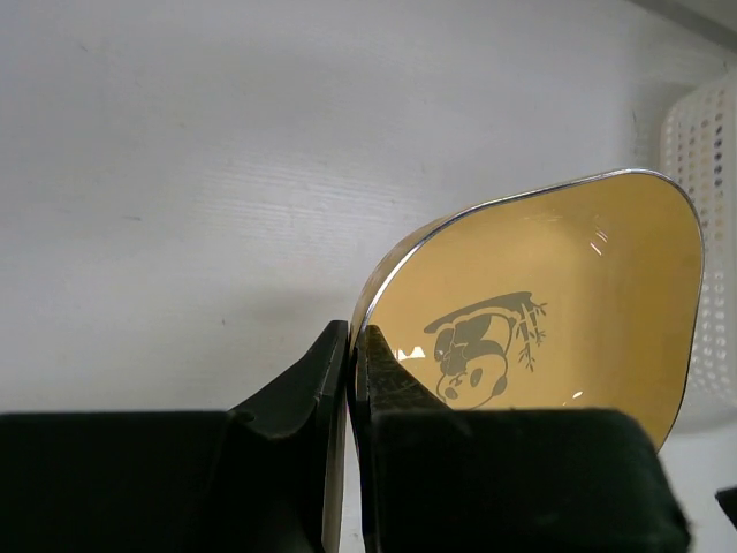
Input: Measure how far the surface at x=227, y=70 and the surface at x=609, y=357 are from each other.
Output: I'd say 271 mm.
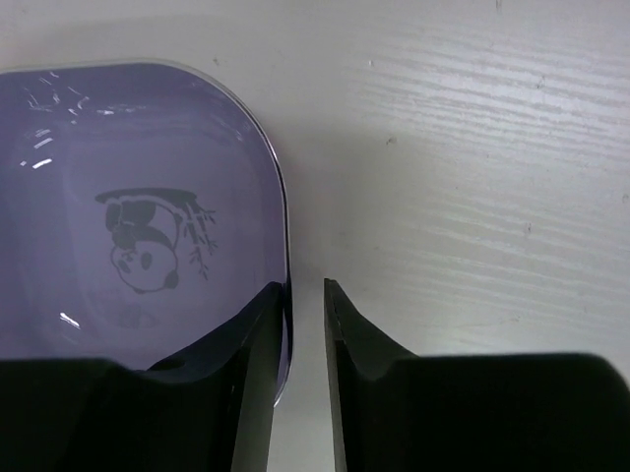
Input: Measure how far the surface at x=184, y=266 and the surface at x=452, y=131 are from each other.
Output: I'd say 119 mm.
